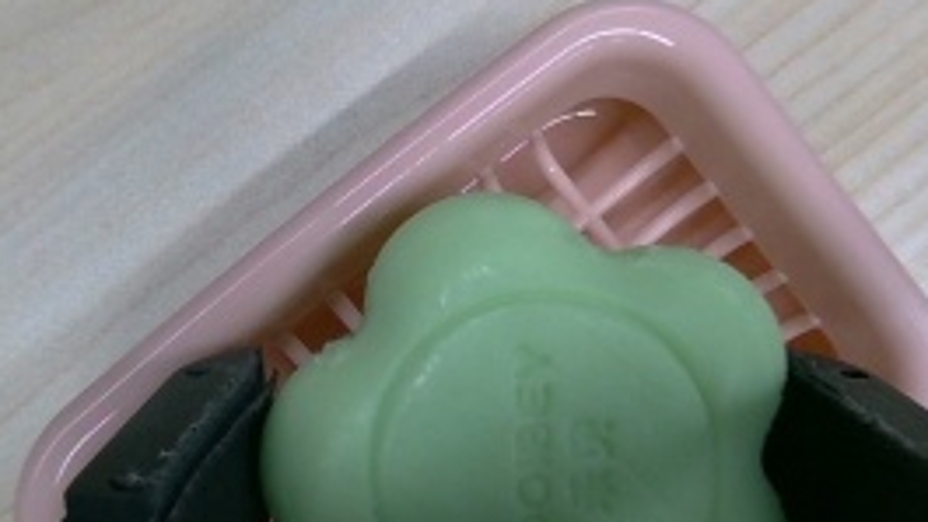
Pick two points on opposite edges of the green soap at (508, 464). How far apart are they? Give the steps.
Physical size ≈ 5.2 cm
Edge pixels: (264, 469), (757, 460)
Size in the image = √((757 - 264)² + (469 - 460)²) = 493 px
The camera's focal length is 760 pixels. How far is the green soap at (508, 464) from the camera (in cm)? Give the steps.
Distance from the camera = focal length × physical size / size in the image = 760 × 5.2 / 493 = 8.0 cm
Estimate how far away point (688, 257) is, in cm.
8.2
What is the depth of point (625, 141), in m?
0.126
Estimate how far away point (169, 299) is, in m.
0.133
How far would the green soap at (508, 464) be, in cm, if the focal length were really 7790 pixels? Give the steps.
Distance from the camera = focal length × physical size / size in the image = 7790 × 5.2 / 493 = 82.2 cm
